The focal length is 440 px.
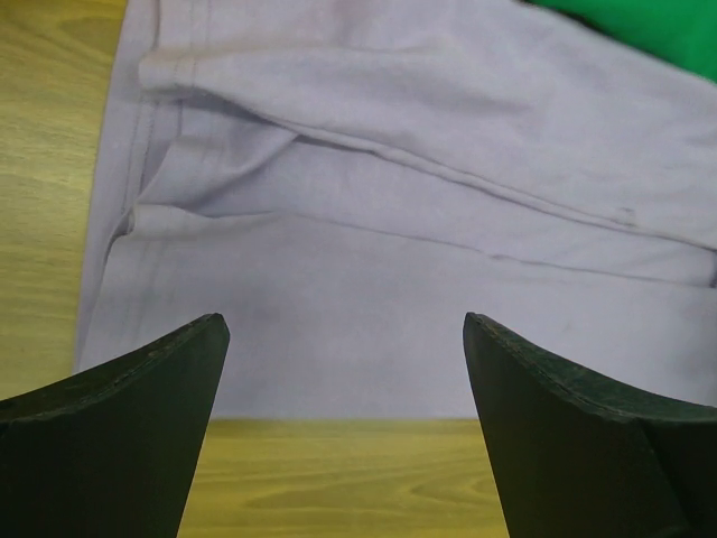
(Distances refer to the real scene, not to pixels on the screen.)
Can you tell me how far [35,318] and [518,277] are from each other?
0.259 m

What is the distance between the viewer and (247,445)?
228 mm

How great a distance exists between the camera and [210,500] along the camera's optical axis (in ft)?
0.734

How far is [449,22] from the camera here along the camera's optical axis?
0.759 feet

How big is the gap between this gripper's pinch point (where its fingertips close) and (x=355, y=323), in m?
0.093

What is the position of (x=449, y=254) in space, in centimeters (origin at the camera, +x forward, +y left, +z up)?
(25.9, -5.2, 1.2)

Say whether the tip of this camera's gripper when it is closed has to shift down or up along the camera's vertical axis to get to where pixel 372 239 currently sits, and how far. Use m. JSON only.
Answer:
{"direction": "up", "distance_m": 0.036}

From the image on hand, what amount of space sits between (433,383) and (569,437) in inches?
7.52

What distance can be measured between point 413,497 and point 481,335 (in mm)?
180

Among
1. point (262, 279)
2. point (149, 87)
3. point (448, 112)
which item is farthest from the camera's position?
point (448, 112)

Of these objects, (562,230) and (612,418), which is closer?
(612,418)

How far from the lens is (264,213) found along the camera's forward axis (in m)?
0.219

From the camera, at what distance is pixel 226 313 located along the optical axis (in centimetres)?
21.7

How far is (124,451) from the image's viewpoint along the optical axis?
88 millimetres

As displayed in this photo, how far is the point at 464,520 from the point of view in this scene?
0.284 m

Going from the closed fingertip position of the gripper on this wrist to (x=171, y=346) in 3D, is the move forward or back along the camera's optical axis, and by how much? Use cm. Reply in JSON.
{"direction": "back", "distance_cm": 3.9}

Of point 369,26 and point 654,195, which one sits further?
point 654,195

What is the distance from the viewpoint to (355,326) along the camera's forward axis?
0.243m

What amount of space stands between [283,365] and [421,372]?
83mm

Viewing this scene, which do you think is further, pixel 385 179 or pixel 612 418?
pixel 385 179

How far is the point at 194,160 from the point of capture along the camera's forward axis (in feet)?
0.669

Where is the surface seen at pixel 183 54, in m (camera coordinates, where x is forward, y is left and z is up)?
(0.190, 0.078, 0.097)

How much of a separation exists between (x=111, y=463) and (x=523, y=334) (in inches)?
9.99

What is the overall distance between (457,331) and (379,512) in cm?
11.8

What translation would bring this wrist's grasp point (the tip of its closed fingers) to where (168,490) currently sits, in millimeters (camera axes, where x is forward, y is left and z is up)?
(-42, 42, -37)

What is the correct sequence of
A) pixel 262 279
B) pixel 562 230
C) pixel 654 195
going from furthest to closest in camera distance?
pixel 654 195, pixel 562 230, pixel 262 279

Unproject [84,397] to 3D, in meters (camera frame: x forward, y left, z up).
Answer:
(0.079, 0.051, -0.022)
